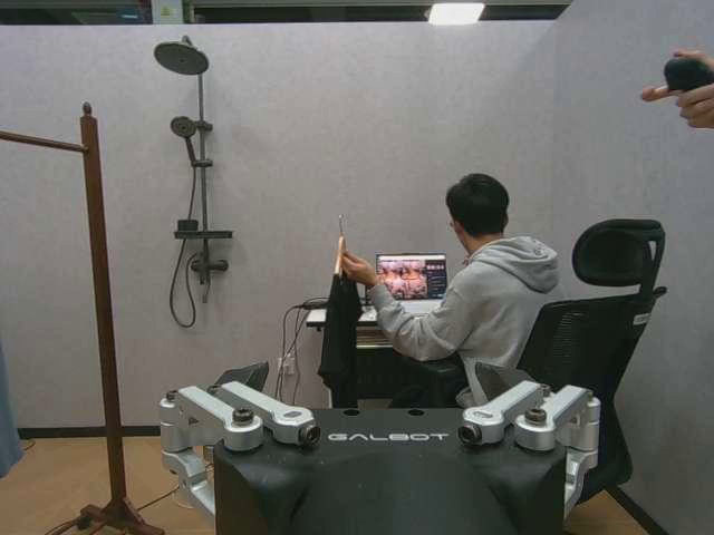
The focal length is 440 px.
Question: Find any garment. Give the pixel, then the depth in metres.
Answer: <338, 324>, 1.18 metres

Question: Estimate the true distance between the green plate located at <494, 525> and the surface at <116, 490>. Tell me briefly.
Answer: I don't see a green plate.

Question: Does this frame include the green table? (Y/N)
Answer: N.

